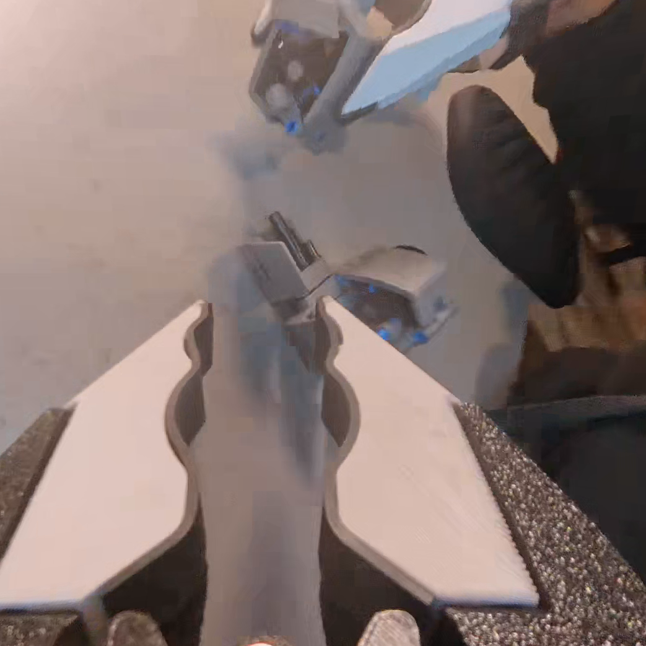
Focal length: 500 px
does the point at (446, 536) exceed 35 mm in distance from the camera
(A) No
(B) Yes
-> B
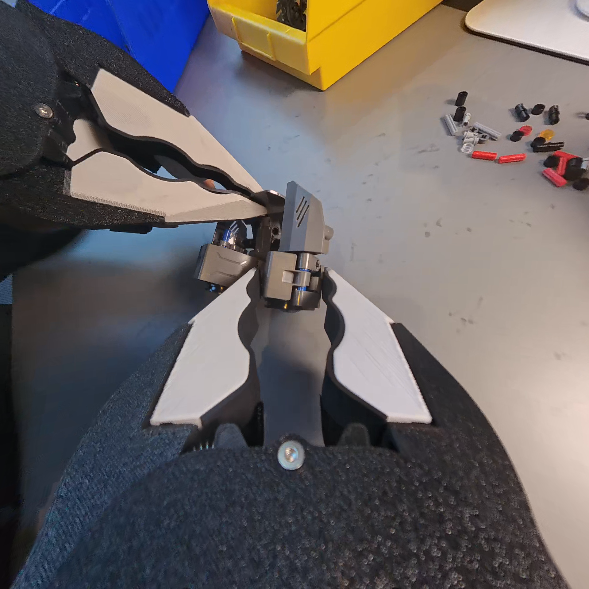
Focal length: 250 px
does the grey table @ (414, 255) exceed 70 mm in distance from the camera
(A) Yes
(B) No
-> A
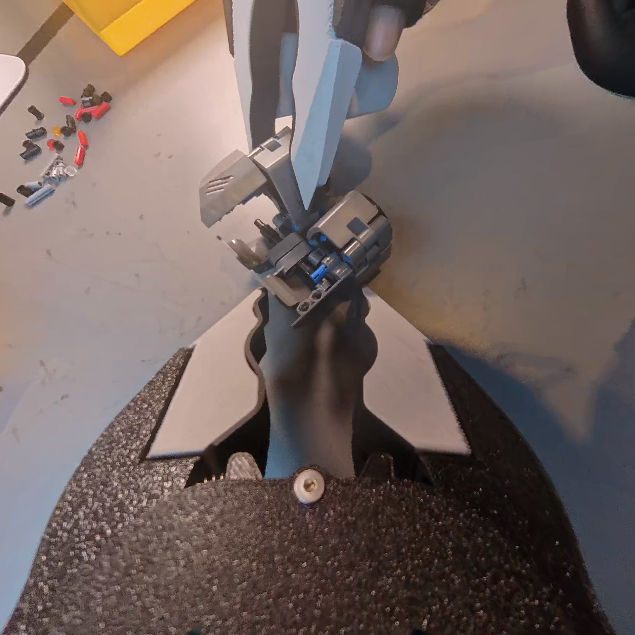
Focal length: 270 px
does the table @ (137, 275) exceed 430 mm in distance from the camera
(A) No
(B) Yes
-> A
